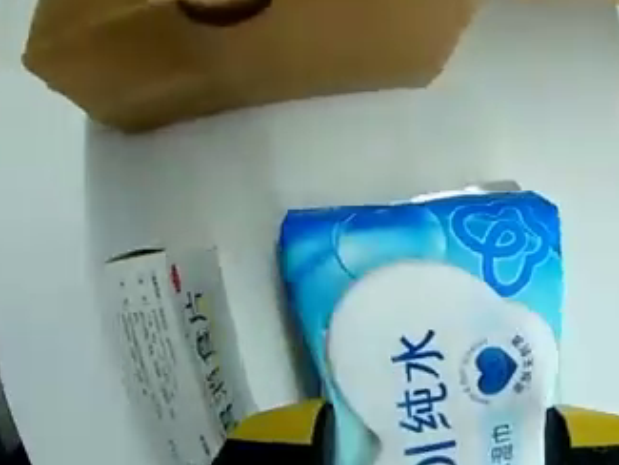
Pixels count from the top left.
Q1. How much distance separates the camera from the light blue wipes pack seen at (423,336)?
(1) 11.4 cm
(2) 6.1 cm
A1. (1) 11.4 cm

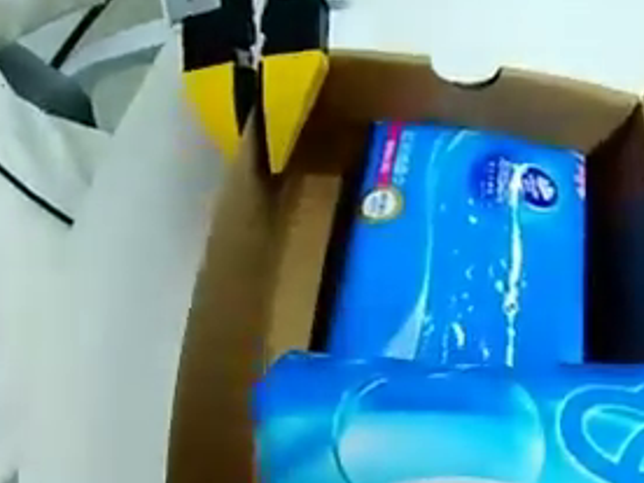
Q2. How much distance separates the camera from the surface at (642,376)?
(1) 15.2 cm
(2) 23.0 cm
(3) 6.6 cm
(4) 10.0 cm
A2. (3) 6.6 cm

